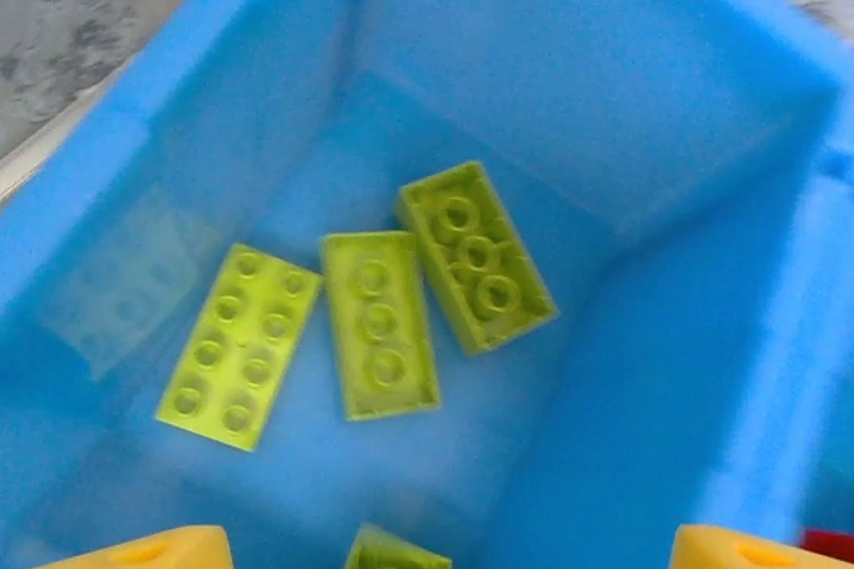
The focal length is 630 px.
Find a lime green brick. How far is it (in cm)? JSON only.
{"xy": [230, 369], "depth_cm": 19.9}
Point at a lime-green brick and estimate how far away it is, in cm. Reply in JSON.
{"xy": [372, 269], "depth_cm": 21.5}
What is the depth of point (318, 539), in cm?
20.7
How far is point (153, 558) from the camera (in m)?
0.08
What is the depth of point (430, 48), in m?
0.22
